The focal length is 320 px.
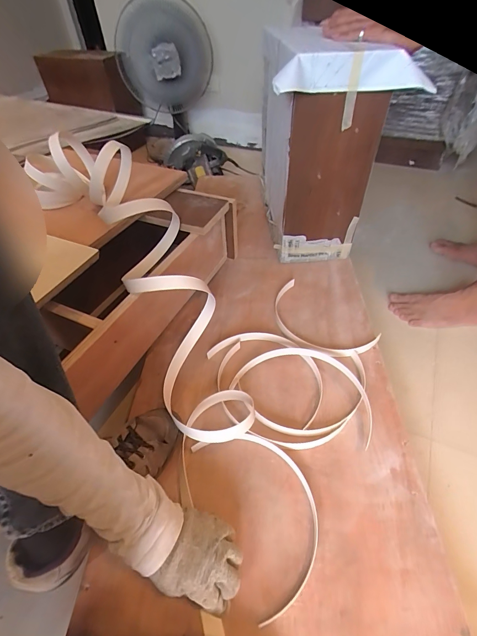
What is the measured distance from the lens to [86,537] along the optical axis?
0.395m

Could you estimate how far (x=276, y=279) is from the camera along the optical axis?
0.799m

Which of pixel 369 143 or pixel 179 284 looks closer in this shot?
pixel 179 284

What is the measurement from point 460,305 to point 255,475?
25.60 inches

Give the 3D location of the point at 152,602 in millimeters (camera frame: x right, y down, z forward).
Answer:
(-110, 362, 408)

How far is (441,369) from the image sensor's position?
75.4 cm

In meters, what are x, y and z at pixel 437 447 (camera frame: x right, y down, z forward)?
(0.394, 0.256, 0.635)

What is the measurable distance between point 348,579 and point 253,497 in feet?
0.498

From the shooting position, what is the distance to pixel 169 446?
0.499m

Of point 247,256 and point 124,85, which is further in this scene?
point 124,85

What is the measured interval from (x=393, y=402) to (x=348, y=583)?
28.6 cm

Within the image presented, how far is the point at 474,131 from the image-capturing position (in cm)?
126.3

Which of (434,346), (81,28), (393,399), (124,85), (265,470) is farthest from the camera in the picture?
(81,28)

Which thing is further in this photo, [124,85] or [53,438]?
[124,85]

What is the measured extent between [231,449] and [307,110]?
59.0cm

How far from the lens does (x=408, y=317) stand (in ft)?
2.780

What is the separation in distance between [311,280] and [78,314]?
52.2 cm

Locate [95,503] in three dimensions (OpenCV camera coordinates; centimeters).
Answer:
(-13.9, 17.9, 31.0)

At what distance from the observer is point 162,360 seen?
2.141 feet

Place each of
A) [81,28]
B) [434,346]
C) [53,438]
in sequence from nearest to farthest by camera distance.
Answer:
1. [53,438]
2. [434,346]
3. [81,28]

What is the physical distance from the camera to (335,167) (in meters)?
0.673

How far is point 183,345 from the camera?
1.906ft

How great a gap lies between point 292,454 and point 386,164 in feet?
4.805
